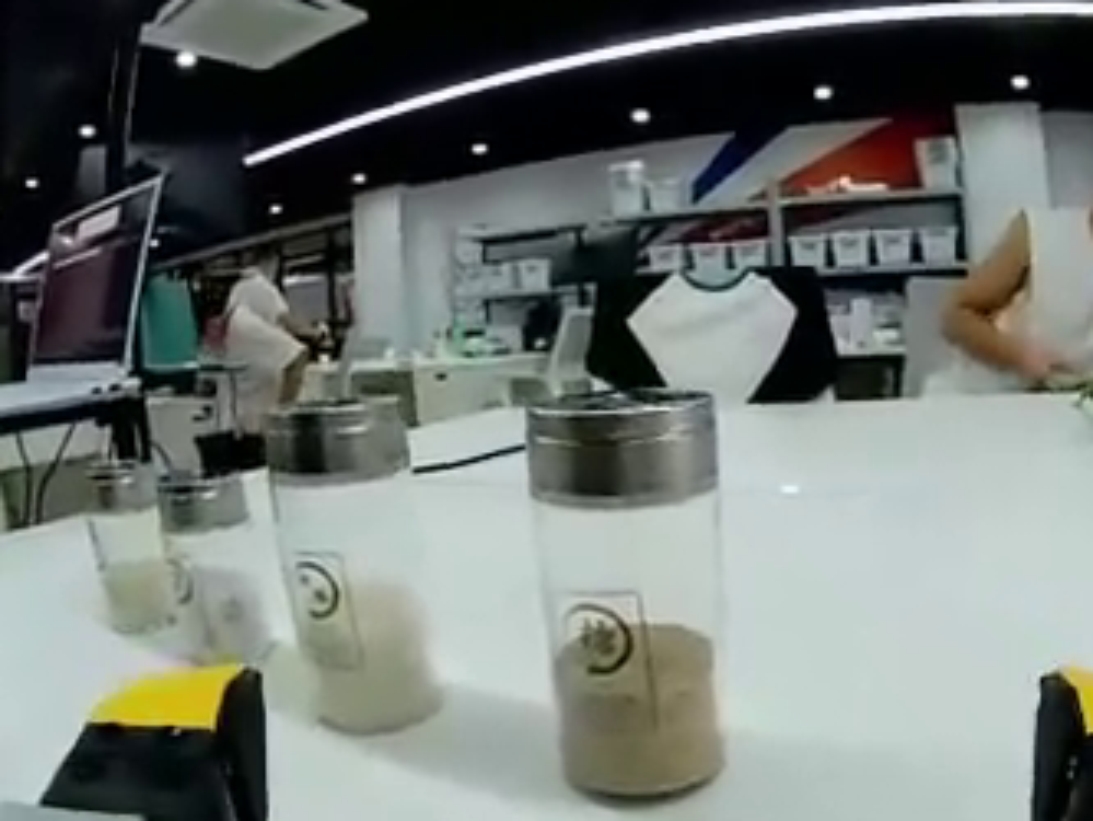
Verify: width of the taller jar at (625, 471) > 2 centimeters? yes
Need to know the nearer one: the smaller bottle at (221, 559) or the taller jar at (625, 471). taller jar
